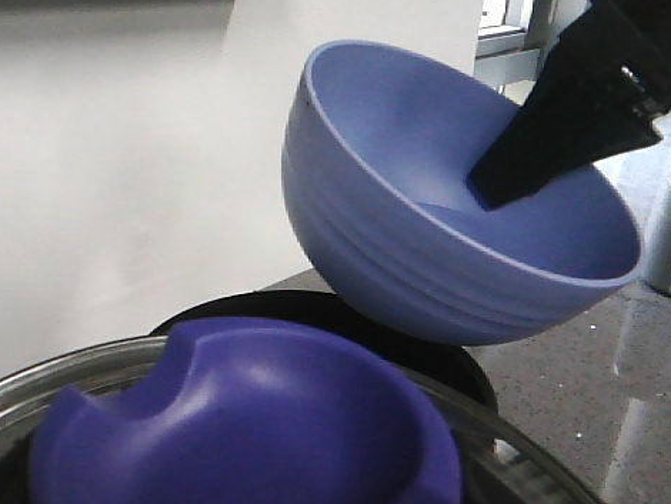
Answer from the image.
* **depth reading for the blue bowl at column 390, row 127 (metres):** 0.318
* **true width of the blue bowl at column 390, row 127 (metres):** 0.122
